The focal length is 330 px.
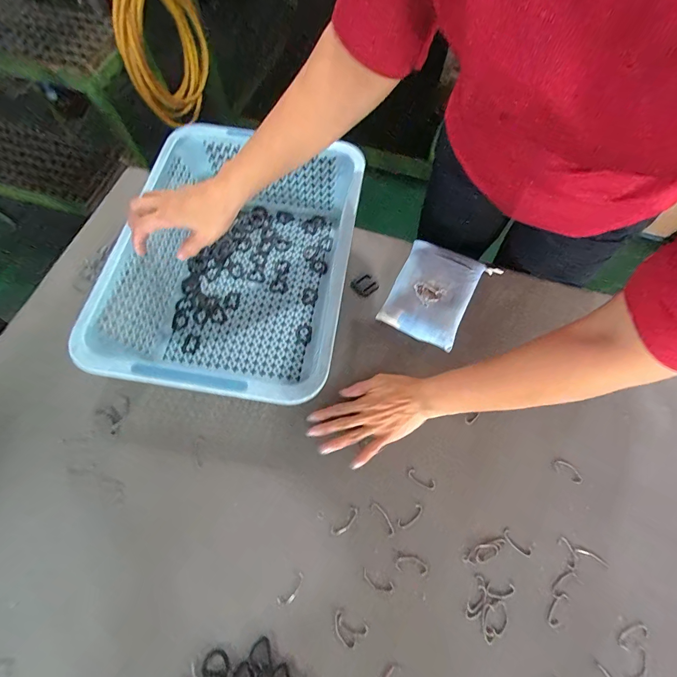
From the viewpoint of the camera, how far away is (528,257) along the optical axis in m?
0.595

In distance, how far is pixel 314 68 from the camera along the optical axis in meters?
0.335

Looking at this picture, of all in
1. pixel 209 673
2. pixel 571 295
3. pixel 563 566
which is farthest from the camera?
pixel 571 295

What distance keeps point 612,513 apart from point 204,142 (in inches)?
30.06

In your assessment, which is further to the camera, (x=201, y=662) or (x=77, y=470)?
(x=77, y=470)

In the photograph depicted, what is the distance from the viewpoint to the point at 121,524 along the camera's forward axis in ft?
1.320

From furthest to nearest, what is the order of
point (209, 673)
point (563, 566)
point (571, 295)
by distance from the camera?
point (571, 295)
point (563, 566)
point (209, 673)

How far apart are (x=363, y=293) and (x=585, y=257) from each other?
36.4 cm

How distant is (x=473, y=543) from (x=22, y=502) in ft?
1.844

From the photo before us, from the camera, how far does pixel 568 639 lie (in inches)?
14.16

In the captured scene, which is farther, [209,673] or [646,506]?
[646,506]

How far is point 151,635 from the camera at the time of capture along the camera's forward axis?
35.8cm

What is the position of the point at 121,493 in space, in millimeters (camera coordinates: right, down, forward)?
(-278, 198, 415)

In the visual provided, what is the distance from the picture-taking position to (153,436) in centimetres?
44.1

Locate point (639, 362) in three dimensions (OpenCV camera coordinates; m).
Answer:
(0.220, 0.017, 0.242)

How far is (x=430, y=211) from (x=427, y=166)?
0.079 metres

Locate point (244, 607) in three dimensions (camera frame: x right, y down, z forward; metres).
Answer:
(-0.108, 0.309, 0.373)

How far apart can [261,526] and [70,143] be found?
1311 mm

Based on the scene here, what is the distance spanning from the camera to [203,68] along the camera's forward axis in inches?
51.26

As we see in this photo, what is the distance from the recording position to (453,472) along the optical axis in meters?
0.429

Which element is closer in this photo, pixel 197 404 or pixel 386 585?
pixel 386 585

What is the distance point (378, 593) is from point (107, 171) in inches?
58.09

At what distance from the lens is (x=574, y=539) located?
1.315 ft
